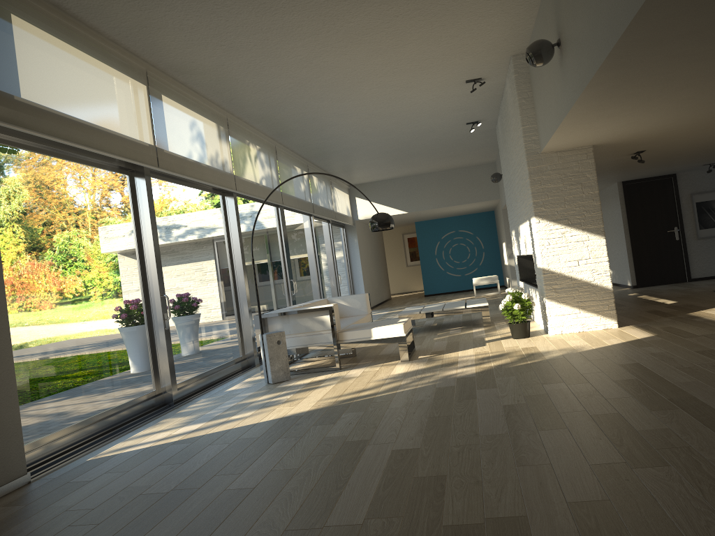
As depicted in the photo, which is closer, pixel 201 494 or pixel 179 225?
pixel 201 494

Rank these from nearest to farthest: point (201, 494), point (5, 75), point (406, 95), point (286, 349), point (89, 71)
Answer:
point (201, 494) < point (5, 75) < point (89, 71) < point (286, 349) < point (406, 95)

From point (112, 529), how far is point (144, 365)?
9.24ft

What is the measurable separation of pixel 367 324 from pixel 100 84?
348cm

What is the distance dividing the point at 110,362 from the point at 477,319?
595cm

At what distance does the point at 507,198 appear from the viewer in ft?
32.6

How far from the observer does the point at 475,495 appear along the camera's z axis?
2448 millimetres

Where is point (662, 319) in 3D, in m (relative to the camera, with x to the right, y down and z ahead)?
(3.29, 0.65, 6.68)

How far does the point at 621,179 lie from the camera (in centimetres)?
1087

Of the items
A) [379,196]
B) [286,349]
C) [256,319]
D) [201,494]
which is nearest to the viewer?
[201,494]

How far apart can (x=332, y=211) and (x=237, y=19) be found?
25.5 ft

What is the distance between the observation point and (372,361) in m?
6.44

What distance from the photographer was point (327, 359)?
7074 mm

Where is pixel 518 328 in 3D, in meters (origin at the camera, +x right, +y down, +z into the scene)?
(1.73, 0.74, 6.66)

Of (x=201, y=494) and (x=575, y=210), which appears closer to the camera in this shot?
(x=201, y=494)

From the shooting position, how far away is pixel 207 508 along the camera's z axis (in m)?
2.71

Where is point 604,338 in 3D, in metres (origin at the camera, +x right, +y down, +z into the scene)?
(2.36, 0.75, 5.92)

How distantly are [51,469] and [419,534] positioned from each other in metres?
2.59

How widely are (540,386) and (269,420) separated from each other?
1872 mm

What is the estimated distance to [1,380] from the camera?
11.2 feet

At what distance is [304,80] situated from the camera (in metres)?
6.61

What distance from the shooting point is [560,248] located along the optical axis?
260 inches

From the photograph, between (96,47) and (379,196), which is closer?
(96,47)
